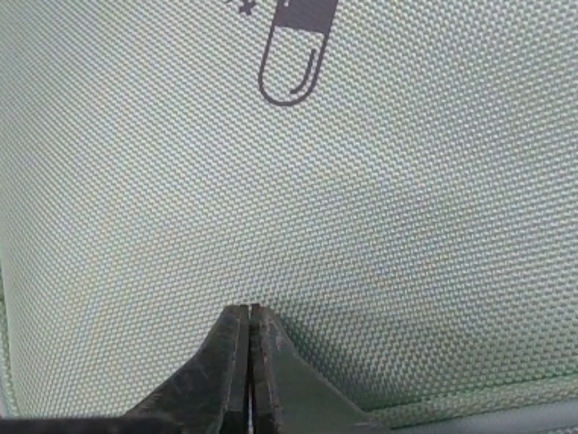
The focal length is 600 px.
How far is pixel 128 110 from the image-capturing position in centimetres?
16.9

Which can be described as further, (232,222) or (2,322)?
(2,322)

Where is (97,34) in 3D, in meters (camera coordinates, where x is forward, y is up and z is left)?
(0.177, 0.054, 0.057)

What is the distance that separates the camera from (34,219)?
7.11 inches

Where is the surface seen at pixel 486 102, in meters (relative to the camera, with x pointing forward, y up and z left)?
(0.132, 0.024, -0.042)

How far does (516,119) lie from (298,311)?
0.064m

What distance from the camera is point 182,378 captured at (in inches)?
3.72

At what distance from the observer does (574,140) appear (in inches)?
4.87

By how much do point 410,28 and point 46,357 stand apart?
13.3 centimetres

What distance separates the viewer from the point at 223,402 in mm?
84

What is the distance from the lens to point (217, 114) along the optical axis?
157mm

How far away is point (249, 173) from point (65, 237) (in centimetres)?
6.2

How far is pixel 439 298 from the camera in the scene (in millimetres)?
130

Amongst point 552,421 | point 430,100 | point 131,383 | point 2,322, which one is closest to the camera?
point 552,421

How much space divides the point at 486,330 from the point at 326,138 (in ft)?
0.184

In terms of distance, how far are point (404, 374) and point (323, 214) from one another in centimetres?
4.1

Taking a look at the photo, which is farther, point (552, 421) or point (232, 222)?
point (232, 222)

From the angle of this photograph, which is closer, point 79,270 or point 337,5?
point 337,5

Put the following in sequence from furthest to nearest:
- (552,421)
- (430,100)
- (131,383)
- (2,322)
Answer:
(2,322), (131,383), (430,100), (552,421)

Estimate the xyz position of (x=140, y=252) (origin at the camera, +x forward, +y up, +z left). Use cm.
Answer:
(16.1, -1.0, 4.1)

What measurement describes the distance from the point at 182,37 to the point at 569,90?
97mm

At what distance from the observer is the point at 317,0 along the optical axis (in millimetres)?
149

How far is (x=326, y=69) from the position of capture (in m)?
0.146
